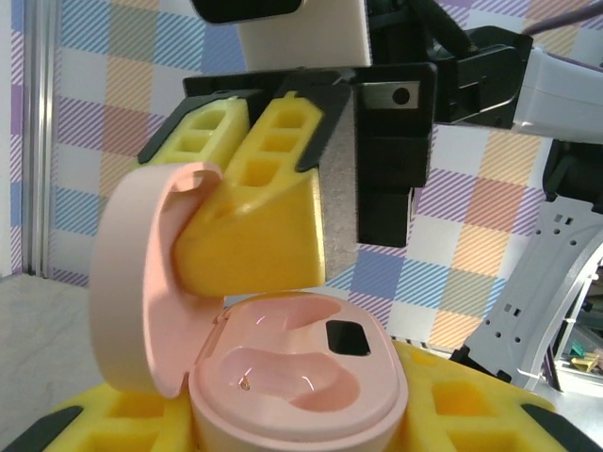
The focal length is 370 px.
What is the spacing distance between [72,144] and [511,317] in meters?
0.786

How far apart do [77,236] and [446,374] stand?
32.93 inches

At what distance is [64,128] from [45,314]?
35.7cm

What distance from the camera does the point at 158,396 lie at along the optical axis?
0.071 m

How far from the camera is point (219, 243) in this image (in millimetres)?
82

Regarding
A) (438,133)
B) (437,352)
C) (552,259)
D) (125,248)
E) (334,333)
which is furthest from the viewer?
(437,352)

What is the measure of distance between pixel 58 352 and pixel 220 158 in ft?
1.784

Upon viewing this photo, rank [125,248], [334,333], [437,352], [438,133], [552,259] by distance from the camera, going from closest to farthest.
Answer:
[125,248], [334,333], [552,259], [438,133], [437,352]

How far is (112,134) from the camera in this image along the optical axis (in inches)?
27.89

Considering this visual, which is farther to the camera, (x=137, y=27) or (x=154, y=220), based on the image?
(x=137, y=27)

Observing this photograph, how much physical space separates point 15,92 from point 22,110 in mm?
33

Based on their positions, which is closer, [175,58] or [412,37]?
[412,37]

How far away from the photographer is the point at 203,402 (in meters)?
0.066

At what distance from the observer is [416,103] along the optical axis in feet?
0.428

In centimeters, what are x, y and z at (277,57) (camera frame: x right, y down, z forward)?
(-0.7, -6.7, 14.7)

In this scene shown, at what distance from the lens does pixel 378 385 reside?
0.067m

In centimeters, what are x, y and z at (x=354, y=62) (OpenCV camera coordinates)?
(2.2, -6.2, 13.8)

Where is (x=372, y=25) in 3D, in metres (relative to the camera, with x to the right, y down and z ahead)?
(0.038, -0.101, 0.184)

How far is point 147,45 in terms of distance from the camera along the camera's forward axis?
2.191 feet

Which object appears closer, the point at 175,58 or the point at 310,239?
the point at 310,239

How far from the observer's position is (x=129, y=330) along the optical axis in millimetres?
61

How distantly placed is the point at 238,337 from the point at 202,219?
2.7cm

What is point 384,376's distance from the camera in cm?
7.0
